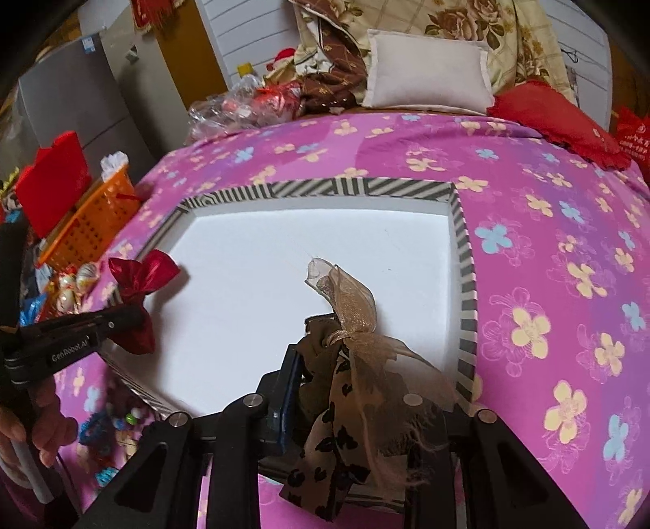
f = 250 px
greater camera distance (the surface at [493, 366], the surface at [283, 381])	surface at [493, 366]
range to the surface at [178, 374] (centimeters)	17
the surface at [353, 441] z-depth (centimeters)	7
